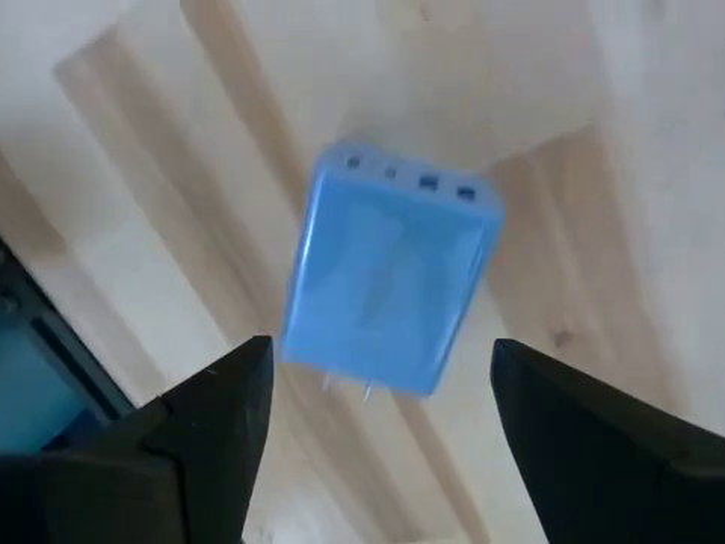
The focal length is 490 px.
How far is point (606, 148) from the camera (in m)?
0.12
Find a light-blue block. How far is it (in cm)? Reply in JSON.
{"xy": [405, 218], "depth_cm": 10.7}
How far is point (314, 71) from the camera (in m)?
0.12
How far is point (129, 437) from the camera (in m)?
0.06
